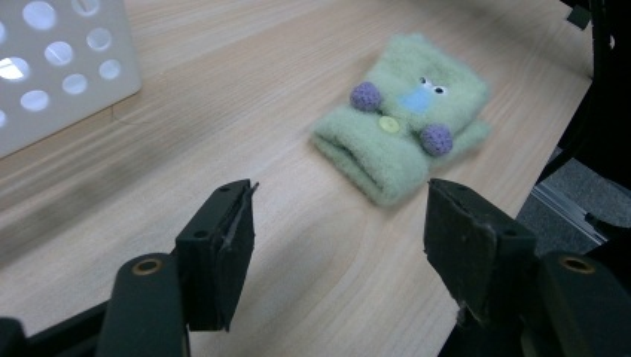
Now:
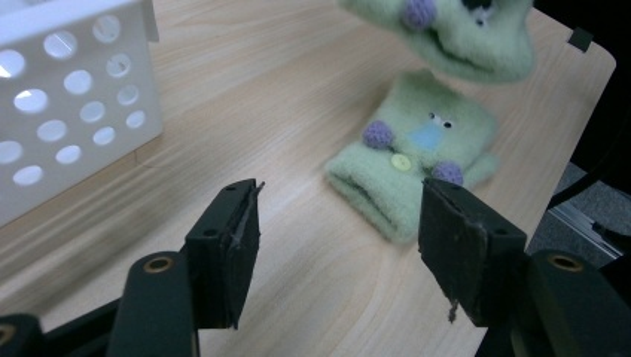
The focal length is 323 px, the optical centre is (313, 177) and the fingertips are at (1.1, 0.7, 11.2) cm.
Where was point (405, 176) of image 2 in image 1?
[393, 138]
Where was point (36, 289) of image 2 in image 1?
[1, 239]
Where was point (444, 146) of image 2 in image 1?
[434, 109]
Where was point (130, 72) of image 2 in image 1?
[100, 12]
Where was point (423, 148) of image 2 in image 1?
[412, 110]
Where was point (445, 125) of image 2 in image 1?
[436, 91]
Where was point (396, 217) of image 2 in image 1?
[382, 178]
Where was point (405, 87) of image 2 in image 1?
[396, 50]
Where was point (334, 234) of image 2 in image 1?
[317, 196]
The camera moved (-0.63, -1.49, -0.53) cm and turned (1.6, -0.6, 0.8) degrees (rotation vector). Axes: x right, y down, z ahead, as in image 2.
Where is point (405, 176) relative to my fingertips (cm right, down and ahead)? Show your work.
Match in image 1: (393, 138)
Lens distortion: small
With the camera's turn undone = (393, 138) rotated by (-1.6, 0.6, -0.8) degrees = (396, 146)
Disparity in y = 146 - 176 = -30 px
Pixels from centre = 146 - 177 = -31 px
Depth = (focal length · move down - pixels from centre · move ahead) / disparity = (323 · (-1.49) - (-31) · (-0.53)) / (-30) = (-481.27 - 16.43) / (-30) = -497.7 / (-30) = 16.6 cm
Right of the camera = (x - centre x) · depth / focal length = (405 - 313) · 16.6 / 323 = 4.7 cm
Down from the camera = (y - centre y) · depth / focal length = (176 - 177) · 16.6 / 323 = -0.1 cm
Offset = (right, down, depth) - fingertips = (4.7, -0.1, 16.6) - (1.1, 0.7, 11.2) = (3.6, -0.8, 5.4) cm
Would closing now pinch that exact spot? no
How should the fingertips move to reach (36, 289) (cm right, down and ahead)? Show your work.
Match in image 1: (1, 239)
Lens distortion: small
With the camera's turn undone = (1, 239) rotated by (-1.6, 0.6, -0.8) degrees = (7, 252)
Disparity in y = 252 - 289 = -37 px
Pixels from centre = 252 - 177 = 75 px
Depth = (focal length · move down - pixels from centre · move ahead) / disparity = (323 · (-1.49) - 75 · (-0.53)) / (-37) = (-481.27 - (-39.75)) / (-37) = -441.52 / (-37) = 11.9 cm
Right of the camera = (x - centre x) · depth / focal length = (36 - 313) · 11.9 / 323 = -10.2 cm
Down from the camera = (y - centre y) · depth / focal length = (289 - 177) · 11.9 / 323 = 4.1 cm
Offset = (right, down, depth) - fingertips = (-10.2, 4.1, 11.9) - (1.1, 0.7, 11.2) = (-11.3, 3.4, 0.7) cm
Would closing now pinch that exact spot? no
